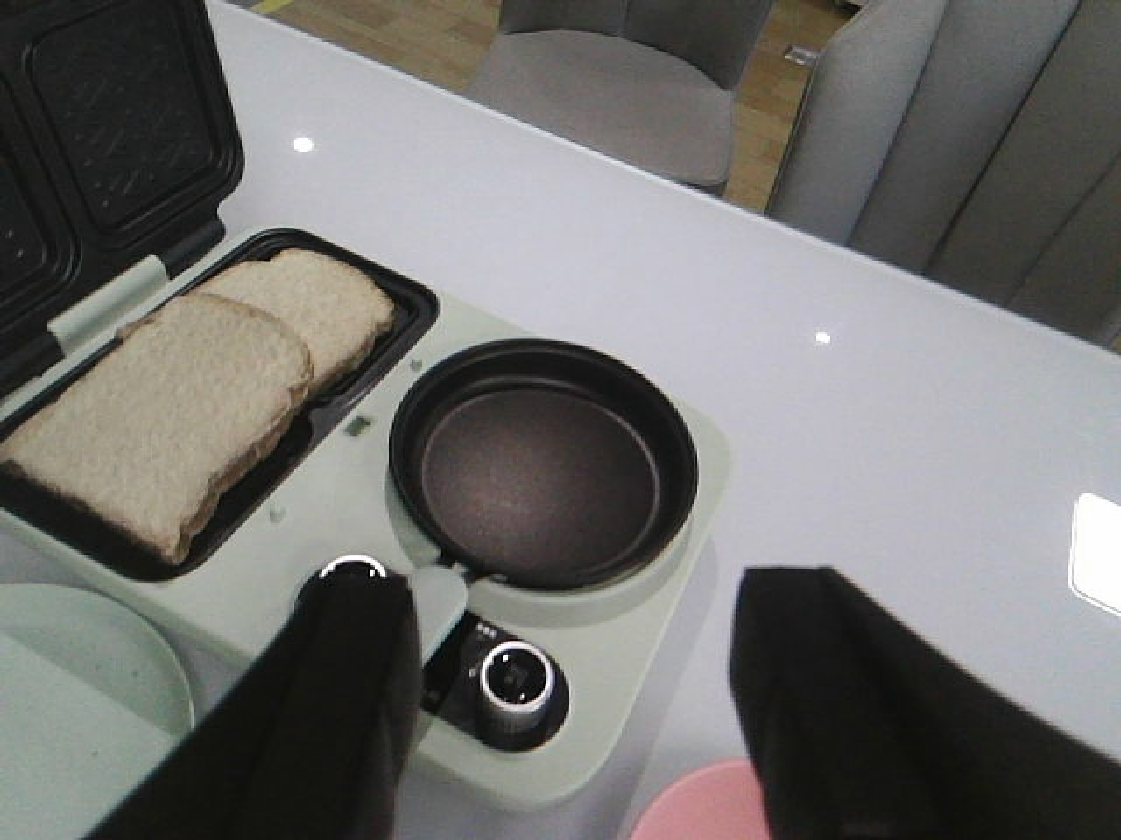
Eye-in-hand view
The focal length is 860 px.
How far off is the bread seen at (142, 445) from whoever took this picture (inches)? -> 16 in
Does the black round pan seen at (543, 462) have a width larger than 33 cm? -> Nope
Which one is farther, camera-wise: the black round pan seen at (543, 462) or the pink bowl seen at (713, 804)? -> The black round pan
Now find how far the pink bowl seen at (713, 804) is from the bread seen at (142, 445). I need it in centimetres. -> 31 cm
